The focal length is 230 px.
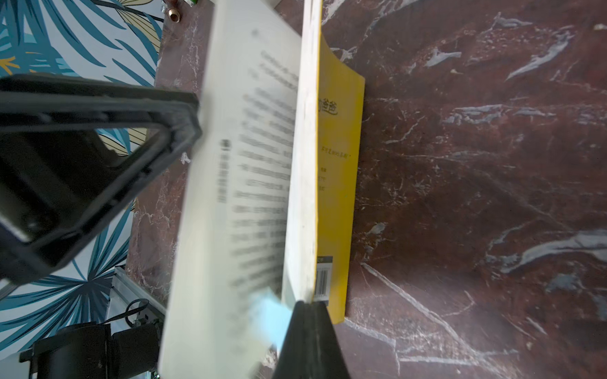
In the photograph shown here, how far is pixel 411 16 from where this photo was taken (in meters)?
0.20

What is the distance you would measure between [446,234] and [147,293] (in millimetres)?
540

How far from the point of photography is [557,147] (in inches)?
5.47

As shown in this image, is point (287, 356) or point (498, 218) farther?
point (498, 218)

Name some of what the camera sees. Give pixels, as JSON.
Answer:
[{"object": "light blue sticky note", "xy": [268, 315]}]

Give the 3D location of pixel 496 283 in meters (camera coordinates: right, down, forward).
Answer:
(0.127, 0.057, 0.152)

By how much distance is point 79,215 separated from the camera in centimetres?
9.8

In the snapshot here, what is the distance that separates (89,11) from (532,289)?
2.894 ft

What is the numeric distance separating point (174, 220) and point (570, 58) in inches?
20.71

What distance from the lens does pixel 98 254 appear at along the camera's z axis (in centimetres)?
58.5

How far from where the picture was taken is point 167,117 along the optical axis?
10.3 centimetres

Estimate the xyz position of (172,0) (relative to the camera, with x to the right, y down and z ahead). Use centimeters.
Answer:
(-30.9, -41.8, 53.9)

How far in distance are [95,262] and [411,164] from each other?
733 mm

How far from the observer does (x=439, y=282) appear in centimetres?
17.2

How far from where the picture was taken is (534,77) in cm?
14.8

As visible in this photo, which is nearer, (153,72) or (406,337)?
(406,337)

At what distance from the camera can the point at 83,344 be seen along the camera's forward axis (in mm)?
310

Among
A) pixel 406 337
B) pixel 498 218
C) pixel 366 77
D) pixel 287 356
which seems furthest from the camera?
pixel 366 77
